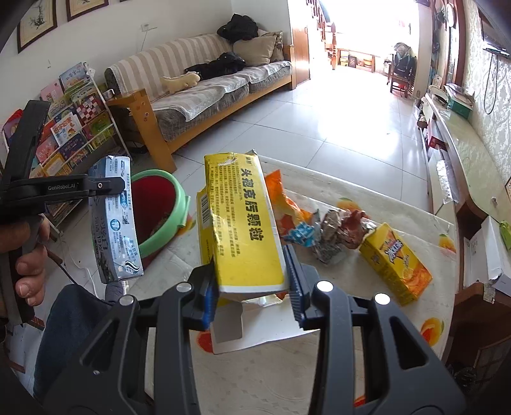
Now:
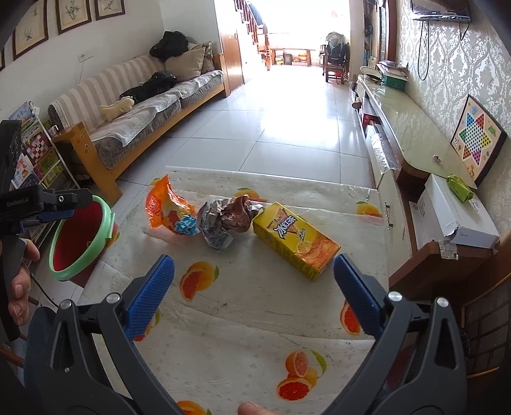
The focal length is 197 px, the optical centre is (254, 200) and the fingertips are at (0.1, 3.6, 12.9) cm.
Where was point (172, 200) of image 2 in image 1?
[287, 202]
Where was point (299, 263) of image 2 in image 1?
[401, 289]
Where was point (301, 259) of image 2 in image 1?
[404, 285]
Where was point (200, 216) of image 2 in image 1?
[312, 225]
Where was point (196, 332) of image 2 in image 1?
[289, 350]
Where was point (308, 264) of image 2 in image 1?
[409, 291]
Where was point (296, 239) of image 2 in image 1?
[402, 265]
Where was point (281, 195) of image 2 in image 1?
[380, 214]
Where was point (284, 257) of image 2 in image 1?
[386, 280]
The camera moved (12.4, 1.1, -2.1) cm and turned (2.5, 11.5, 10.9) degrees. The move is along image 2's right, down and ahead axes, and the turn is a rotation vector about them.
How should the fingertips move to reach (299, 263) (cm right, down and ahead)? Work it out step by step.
In image 1: (401, 289)
Lens distortion: too large to triangulate
Depth ≈ 25.8 cm
Right of the camera ≈ 6.3 cm
Down from the camera ≈ 8.9 cm
Offset = (right, down, depth) − fingertips = (6.3, 8.9, 25.8) − (0.1, 3.6, 12.9) = (6.2, 5.3, 12.9) cm
Is that point where the fingertips would close? no
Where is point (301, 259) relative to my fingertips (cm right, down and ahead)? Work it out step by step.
In image 1: (404, 285)
Lens distortion: too large to triangulate
Depth ≈ 25.2 cm
Right of the camera ≈ 6.4 cm
Down from the camera ≈ 8.1 cm
Offset = (right, down, depth) − fingertips = (6.4, 8.1, 25.2) − (0.1, 3.6, 12.9) = (6.3, 4.5, 12.3) cm
Is that point where the fingertips would close? no
